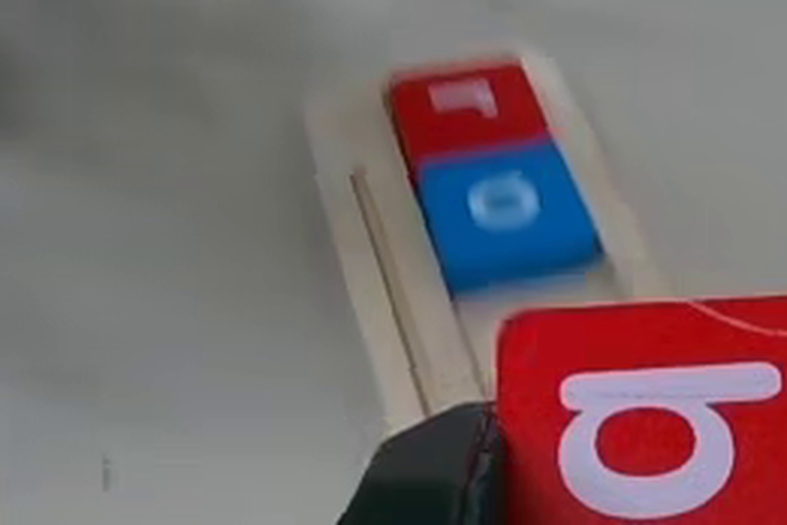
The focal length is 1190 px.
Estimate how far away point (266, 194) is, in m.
0.258
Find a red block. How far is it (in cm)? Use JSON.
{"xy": [695, 478], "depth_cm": 9.2}
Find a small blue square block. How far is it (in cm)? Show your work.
Pixel: (508, 215)
Edge pixels: (429, 230), (582, 199)
Apparent size = sqrt((582 - 429)^2 + (230 - 199)^2) = 156 px
True size ≈ 3.3 cm
Depth = focal length * true size / apparent size = 1190 * 3.3 / 156 = 25.2 cm
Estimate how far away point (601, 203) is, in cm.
25.7
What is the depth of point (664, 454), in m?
0.093
